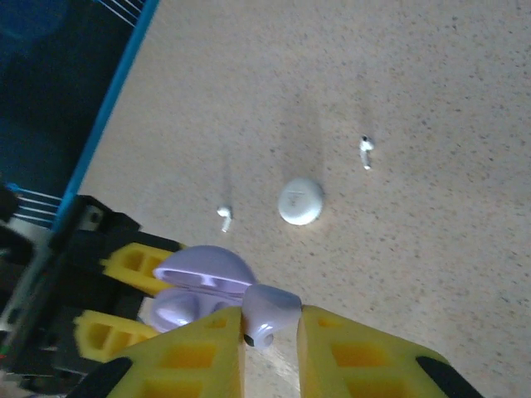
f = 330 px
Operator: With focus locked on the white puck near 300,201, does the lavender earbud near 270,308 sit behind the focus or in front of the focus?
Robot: in front of the focus
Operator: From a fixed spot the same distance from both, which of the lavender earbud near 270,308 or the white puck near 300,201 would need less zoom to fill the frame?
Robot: the white puck
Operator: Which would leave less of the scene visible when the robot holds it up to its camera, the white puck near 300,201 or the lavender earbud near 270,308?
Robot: the white puck
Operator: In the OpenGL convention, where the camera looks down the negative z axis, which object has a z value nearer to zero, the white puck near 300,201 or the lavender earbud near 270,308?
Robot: the lavender earbud
